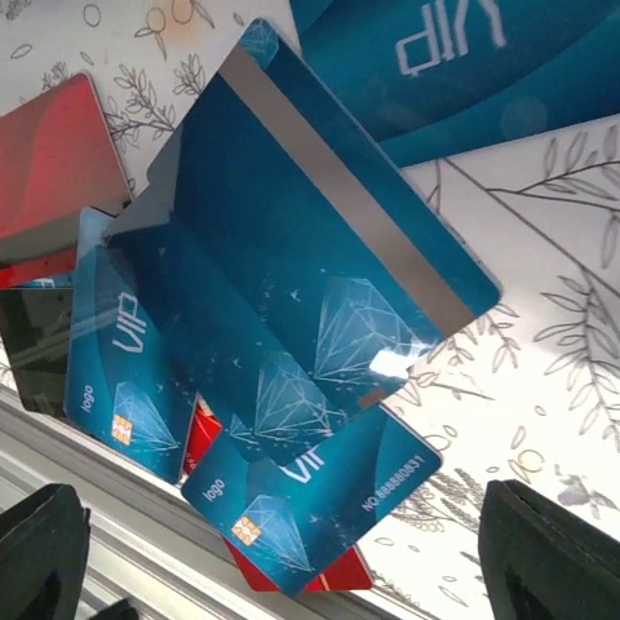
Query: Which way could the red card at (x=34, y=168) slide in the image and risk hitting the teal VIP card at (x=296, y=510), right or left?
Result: Right.
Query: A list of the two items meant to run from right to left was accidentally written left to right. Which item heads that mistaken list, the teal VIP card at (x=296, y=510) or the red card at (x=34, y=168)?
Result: The red card.
